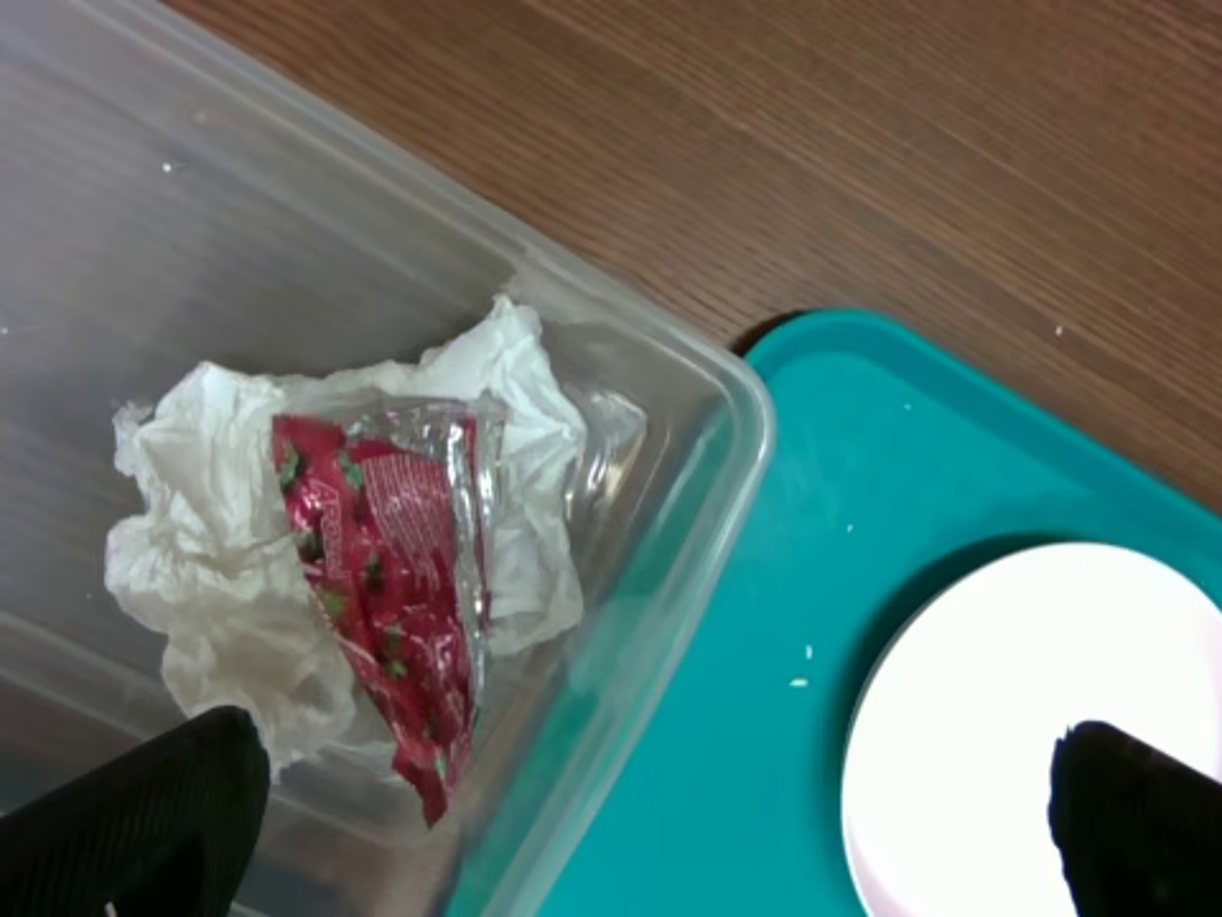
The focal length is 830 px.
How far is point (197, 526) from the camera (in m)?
0.243
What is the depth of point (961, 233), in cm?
33.1
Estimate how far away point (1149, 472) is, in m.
0.352
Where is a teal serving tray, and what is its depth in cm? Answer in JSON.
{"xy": [927, 475], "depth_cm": 32.9}
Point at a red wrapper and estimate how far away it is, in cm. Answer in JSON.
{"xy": [385, 480], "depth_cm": 23.7}
